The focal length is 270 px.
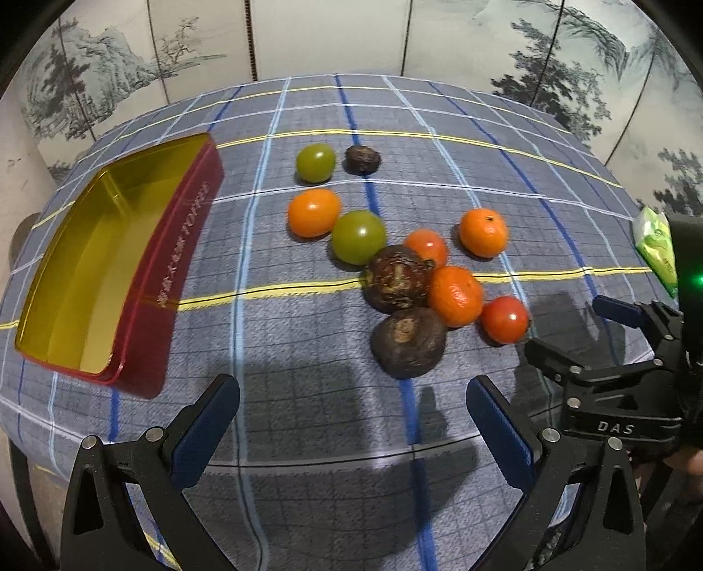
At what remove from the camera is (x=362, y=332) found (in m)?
0.16

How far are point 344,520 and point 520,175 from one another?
384mm

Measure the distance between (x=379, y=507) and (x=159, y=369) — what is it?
152mm

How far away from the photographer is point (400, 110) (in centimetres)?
34.7

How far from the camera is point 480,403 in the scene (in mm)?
89

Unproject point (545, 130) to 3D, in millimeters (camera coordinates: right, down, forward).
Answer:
(437, -360, 420)

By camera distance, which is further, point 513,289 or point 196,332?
point 513,289

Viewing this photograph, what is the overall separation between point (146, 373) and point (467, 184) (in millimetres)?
317

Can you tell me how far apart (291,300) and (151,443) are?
0.12 m

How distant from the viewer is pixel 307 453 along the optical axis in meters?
0.12

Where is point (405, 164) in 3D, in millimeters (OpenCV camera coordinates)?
(56, -127, 259)

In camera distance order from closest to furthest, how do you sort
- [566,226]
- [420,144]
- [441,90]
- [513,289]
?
[513,289]
[566,226]
[420,144]
[441,90]

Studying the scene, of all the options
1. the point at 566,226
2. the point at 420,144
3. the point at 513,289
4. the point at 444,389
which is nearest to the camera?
the point at 444,389

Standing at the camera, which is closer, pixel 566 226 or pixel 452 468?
pixel 452 468

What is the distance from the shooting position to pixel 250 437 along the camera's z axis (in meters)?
0.12

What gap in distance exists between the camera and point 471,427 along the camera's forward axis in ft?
0.43

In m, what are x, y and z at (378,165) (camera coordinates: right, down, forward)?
(0.026, -0.116, 0.241)

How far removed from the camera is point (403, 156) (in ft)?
0.88

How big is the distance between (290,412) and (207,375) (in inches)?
2.25

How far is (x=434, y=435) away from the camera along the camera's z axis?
0.13 metres

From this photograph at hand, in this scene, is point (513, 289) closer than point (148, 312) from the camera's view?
No

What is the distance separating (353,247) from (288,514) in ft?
0.53

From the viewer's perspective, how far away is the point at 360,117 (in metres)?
0.32
